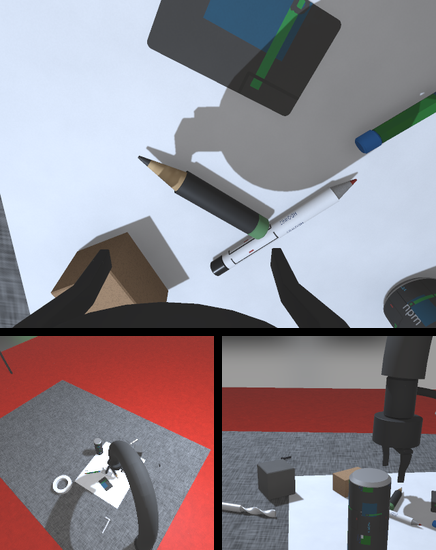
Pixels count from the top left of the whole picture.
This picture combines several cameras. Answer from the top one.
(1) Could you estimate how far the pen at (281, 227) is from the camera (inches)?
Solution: 6.7
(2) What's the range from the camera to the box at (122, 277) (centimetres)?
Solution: 15.4
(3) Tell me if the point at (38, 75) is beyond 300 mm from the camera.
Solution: no
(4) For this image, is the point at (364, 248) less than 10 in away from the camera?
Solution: yes
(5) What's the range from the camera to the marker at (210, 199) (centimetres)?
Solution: 15.4
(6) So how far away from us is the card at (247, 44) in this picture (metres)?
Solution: 0.134
